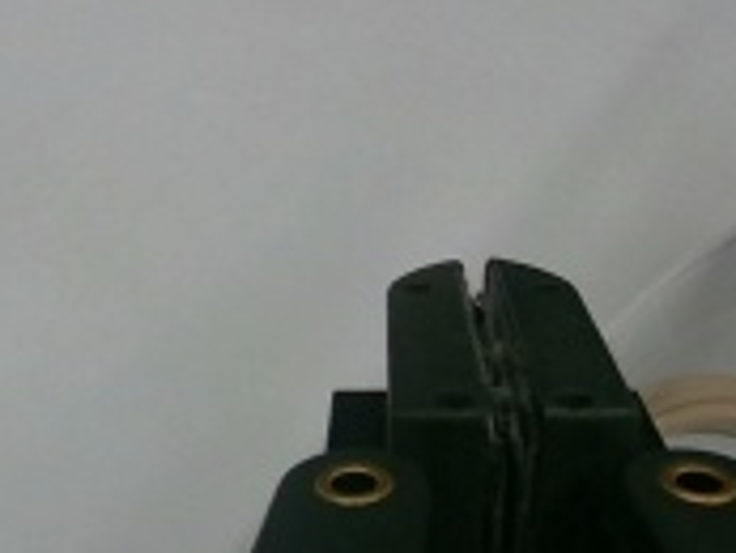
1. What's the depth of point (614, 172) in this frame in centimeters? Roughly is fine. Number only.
35
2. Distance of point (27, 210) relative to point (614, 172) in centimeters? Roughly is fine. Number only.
21
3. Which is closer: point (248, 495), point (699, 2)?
point (248, 495)
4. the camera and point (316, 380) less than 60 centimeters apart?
yes
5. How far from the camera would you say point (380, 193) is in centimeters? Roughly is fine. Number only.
32
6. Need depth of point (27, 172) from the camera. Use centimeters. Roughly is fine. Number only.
30
